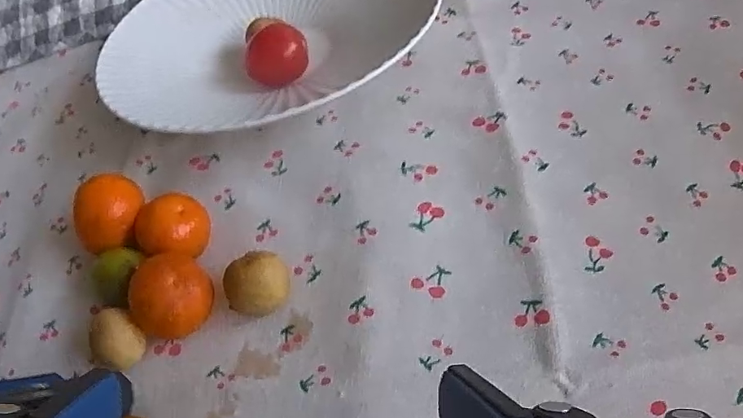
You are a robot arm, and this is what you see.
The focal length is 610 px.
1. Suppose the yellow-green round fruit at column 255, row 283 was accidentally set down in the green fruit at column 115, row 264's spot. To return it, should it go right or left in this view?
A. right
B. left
A. right
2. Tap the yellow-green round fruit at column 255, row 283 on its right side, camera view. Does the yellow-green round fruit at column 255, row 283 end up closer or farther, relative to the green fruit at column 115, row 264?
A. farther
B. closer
B. closer
